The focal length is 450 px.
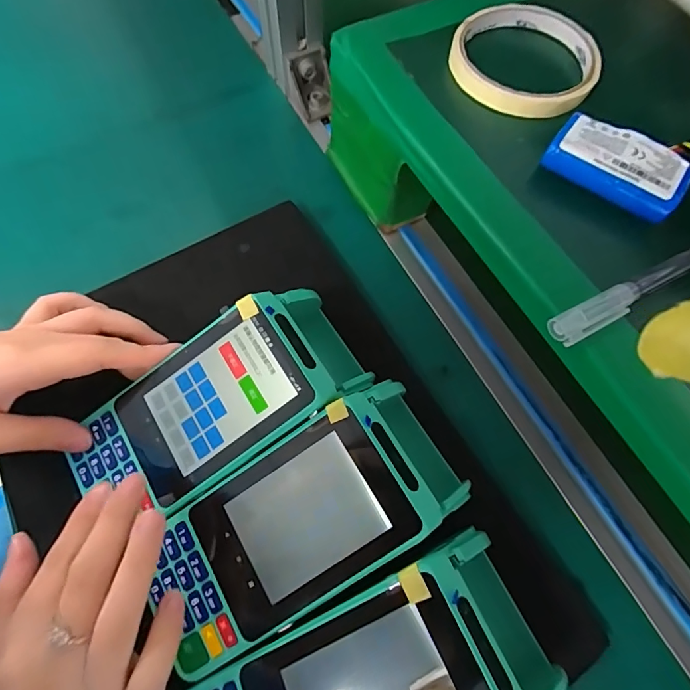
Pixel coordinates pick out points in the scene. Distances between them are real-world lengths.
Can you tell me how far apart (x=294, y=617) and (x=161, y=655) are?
2.30 inches

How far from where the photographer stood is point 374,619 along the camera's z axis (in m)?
0.205

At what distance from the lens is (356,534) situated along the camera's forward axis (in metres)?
0.217

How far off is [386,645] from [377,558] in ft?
0.113

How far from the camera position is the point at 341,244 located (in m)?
0.352

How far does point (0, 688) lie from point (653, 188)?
360 mm

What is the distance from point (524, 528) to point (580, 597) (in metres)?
0.043

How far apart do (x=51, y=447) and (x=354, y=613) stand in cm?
17.9

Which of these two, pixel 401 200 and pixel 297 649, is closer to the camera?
pixel 297 649

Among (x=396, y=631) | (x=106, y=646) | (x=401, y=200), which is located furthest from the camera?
(x=401, y=200)

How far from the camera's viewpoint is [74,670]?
179 mm

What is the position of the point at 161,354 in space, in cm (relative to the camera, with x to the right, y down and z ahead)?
(-10.4, 0.5, 25.1)

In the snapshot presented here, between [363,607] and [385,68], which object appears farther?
[385,68]

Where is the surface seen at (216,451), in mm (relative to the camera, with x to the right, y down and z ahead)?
(-68, 56, 236)

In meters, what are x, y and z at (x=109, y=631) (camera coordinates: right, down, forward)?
(-0.093, 0.112, 0.178)

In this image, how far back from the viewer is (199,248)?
1.075 feet

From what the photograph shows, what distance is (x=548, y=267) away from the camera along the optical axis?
232mm

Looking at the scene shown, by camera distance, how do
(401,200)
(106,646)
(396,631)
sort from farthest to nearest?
(401,200) → (396,631) → (106,646)

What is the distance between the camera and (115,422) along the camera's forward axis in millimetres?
251

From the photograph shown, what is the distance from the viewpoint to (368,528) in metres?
0.217

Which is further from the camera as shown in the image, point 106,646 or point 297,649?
point 297,649

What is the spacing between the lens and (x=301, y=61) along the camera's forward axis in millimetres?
373

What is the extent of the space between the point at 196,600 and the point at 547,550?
19.5cm
